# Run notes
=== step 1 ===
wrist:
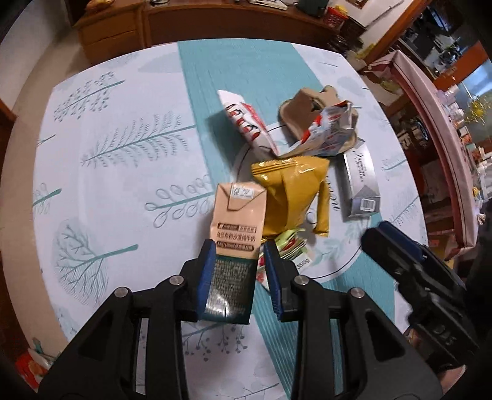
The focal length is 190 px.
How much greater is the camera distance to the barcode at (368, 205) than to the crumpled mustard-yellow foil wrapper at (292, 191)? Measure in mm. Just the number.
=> 57
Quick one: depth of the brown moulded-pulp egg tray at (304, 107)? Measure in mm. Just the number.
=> 190
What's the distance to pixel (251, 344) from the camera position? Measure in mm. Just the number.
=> 149
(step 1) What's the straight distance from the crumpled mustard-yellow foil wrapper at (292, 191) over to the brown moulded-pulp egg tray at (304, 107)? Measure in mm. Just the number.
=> 112
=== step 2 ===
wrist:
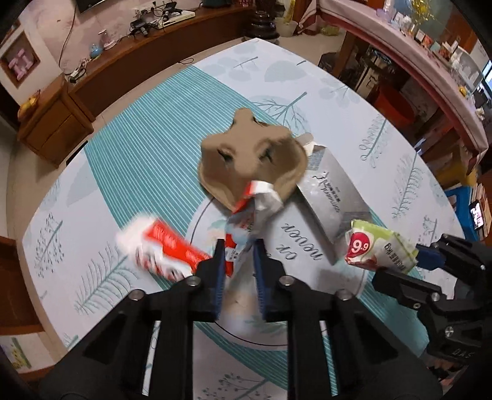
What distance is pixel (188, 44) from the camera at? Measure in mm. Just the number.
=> 1160
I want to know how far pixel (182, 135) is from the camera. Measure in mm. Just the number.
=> 210
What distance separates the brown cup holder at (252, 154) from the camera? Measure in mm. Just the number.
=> 141
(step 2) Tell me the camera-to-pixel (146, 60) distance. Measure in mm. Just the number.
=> 1027
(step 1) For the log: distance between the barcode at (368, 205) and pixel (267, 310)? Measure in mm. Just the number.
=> 171
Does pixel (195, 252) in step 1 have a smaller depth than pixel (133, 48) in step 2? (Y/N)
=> Y
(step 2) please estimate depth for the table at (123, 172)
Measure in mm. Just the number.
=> 194
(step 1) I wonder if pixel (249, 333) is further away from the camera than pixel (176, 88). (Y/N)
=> N
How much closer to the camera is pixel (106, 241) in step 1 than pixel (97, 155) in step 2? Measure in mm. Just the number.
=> 57
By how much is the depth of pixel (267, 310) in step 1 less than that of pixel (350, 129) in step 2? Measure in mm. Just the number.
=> 61
